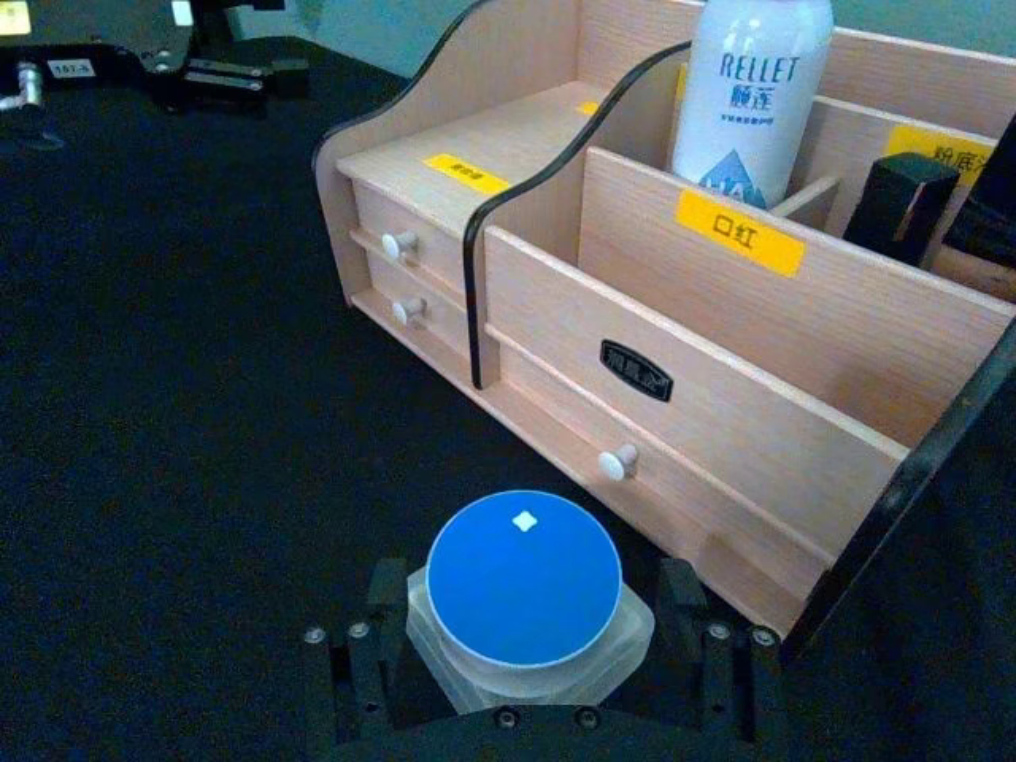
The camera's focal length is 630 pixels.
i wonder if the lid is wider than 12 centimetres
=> no
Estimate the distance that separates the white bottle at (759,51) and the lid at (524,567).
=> 17.4 centimetres
